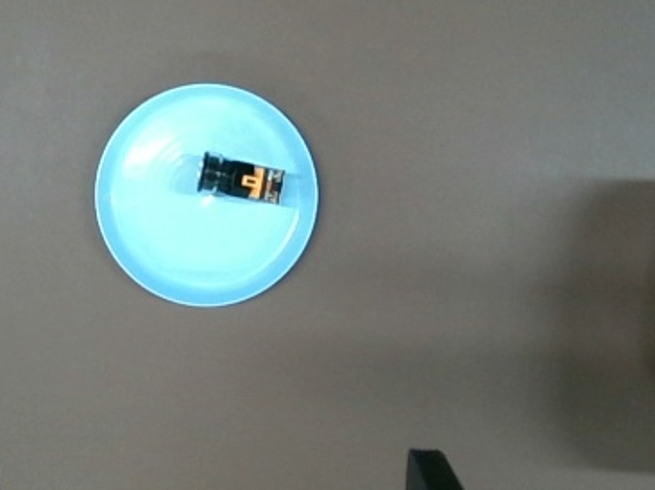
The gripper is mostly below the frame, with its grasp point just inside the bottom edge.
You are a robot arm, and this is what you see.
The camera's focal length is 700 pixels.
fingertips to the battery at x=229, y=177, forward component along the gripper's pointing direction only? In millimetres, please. That'd be 402 mm.
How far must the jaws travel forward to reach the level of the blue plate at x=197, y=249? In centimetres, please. 43.0 cm in the pointing direction.
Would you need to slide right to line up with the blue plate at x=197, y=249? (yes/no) no
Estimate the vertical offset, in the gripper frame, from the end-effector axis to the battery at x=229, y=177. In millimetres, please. It's 66 mm up.
